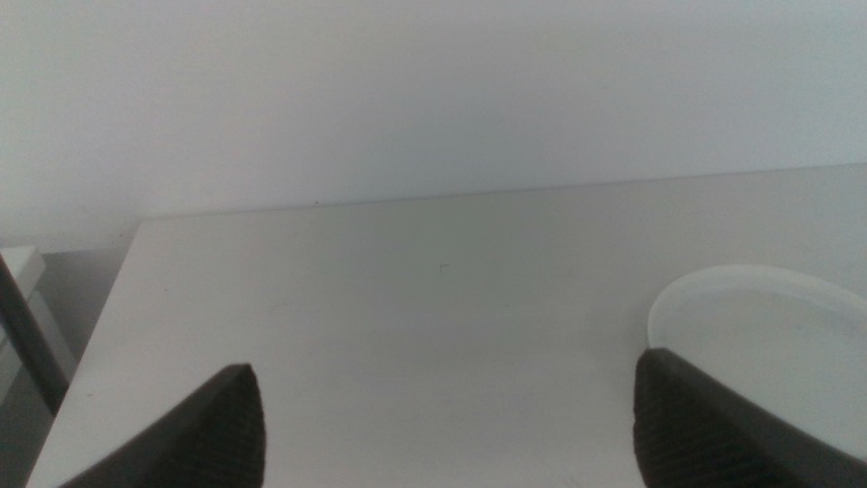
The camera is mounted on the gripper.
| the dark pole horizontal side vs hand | left |
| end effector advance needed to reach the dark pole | 26 centimeters |
